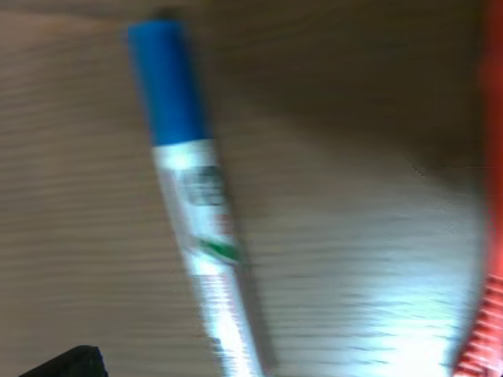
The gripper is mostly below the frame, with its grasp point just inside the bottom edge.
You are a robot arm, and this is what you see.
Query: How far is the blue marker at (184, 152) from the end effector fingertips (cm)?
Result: 7.8 cm
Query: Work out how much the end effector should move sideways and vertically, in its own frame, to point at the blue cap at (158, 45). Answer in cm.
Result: 4.3 cm left / 6.3 cm up
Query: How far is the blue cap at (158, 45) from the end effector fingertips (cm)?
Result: 10.5 cm
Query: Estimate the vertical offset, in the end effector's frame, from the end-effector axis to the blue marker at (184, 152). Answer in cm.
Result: 3.1 cm up
